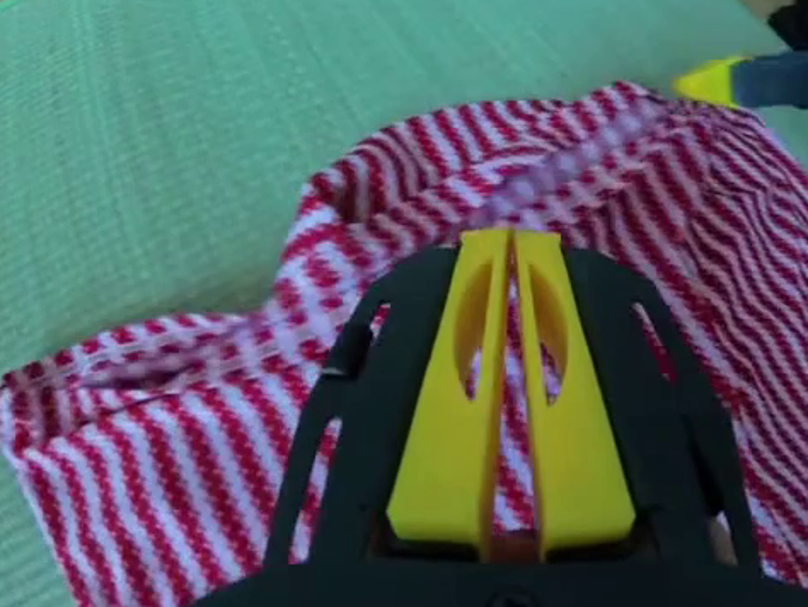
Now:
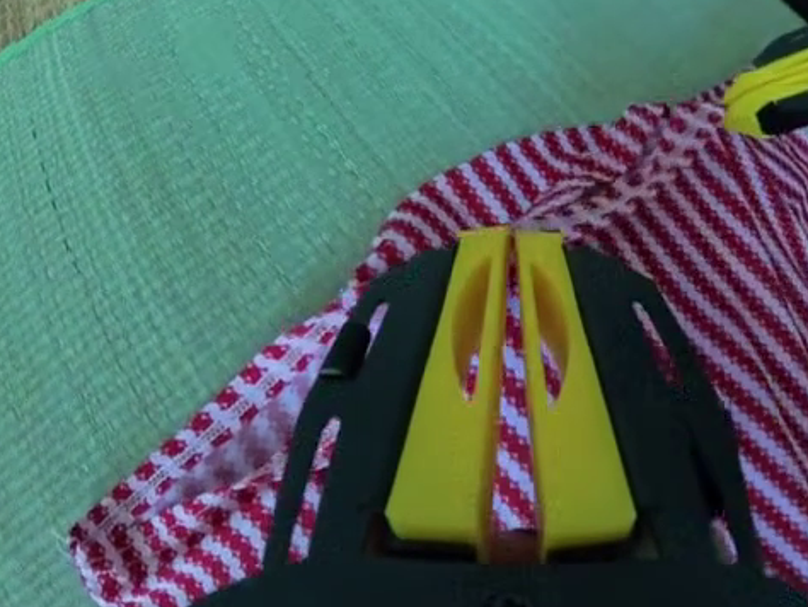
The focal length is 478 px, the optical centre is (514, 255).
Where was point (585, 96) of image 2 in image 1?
[551, 75]
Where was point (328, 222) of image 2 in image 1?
[290, 145]
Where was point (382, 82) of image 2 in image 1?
[363, 41]
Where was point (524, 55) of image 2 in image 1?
[498, 35]
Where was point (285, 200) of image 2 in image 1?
[256, 123]
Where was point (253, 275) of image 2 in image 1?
[214, 180]
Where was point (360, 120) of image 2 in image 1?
[337, 68]
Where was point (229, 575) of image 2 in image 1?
[126, 441]
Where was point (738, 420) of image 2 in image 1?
hidden
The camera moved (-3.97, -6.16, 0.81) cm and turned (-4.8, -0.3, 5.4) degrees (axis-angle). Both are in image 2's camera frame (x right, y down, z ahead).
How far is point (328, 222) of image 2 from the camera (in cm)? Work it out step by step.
In image 1: (290, 145)
Lens distortion: too large to triangulate
Depth by eye ≈ 27.3 cm
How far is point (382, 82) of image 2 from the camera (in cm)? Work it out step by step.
In image 1: (363, 41)
Lens distortion: too large to triangulate
Depth by eye ≈ 32.4 cm
